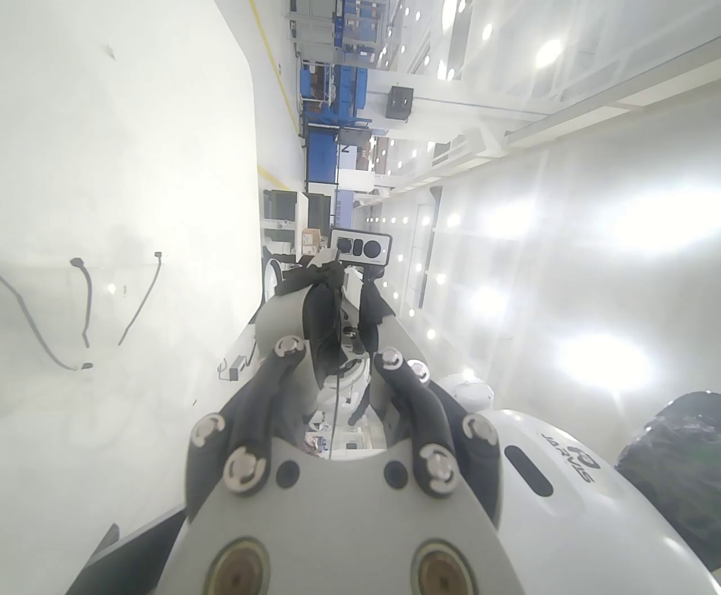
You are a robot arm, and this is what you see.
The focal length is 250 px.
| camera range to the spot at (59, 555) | 19 centimeters |
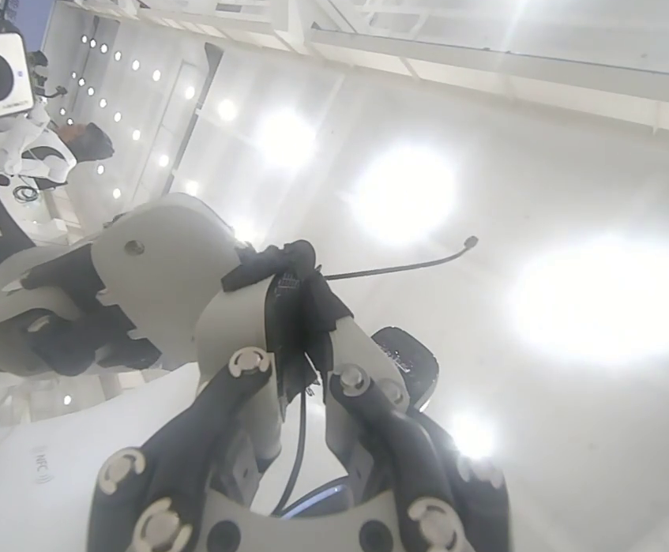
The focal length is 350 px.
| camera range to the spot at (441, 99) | 302 centimeters |
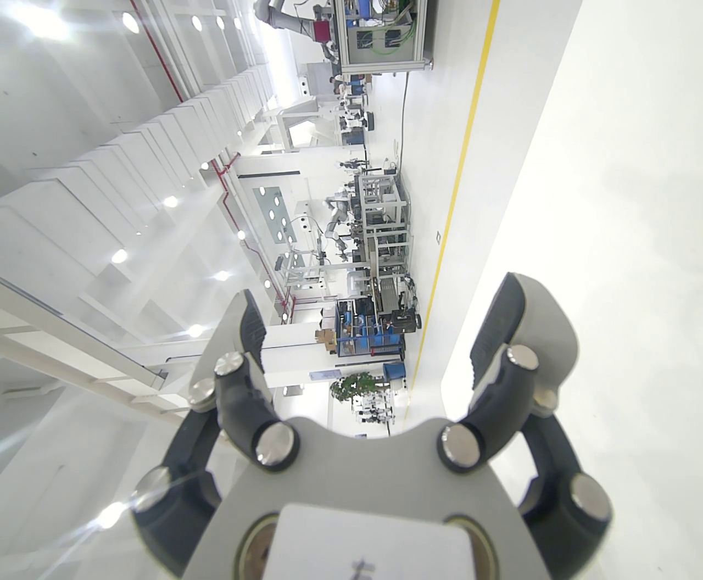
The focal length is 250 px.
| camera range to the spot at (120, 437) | 397 centimeters |
